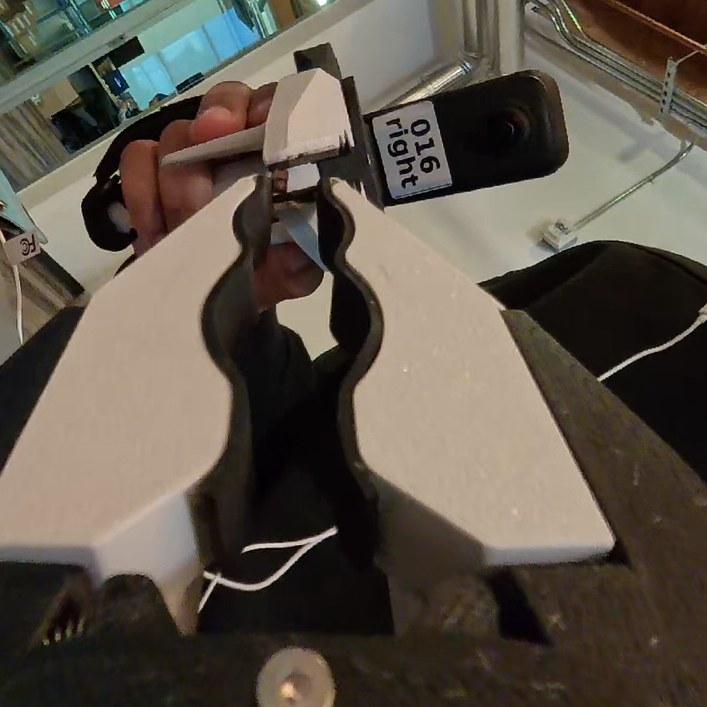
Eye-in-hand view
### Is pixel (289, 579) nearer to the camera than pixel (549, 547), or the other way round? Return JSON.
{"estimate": "pixel (549, 547)"}

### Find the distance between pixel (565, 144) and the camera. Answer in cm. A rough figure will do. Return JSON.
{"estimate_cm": 26}

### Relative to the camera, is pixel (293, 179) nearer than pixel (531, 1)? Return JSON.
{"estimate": true}

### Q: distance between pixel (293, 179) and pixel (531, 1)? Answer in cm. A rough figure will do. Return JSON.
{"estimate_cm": 371}

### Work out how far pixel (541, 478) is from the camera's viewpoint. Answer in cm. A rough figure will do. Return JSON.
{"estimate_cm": 8}

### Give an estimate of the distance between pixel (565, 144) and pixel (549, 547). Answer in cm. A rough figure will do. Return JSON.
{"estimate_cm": 23}

